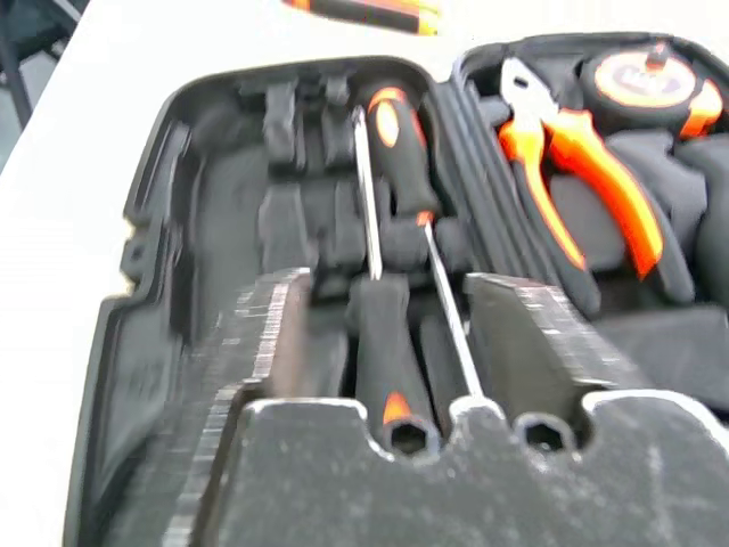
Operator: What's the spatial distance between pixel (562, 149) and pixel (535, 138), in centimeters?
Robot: 1.3 centimeters
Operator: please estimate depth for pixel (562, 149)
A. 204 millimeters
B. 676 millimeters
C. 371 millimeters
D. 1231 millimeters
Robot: A
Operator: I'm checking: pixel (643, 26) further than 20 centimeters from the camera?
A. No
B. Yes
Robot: B
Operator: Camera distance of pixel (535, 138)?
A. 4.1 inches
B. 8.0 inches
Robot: B
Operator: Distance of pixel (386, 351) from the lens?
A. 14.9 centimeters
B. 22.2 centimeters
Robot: A
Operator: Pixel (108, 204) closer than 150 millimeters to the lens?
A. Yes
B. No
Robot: B
